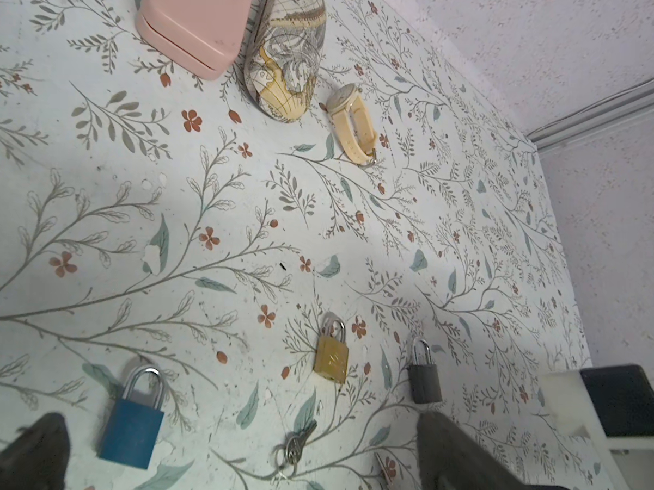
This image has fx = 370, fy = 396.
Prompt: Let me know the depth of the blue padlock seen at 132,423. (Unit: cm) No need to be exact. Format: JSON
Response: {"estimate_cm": 16}

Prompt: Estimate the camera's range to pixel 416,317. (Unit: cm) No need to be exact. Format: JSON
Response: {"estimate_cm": 37}

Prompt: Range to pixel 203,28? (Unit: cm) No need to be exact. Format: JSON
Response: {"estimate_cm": 22}

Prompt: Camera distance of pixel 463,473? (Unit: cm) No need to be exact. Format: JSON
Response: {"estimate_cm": 9}

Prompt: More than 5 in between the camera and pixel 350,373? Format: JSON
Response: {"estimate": true}

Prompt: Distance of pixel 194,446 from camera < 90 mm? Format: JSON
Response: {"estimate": false}

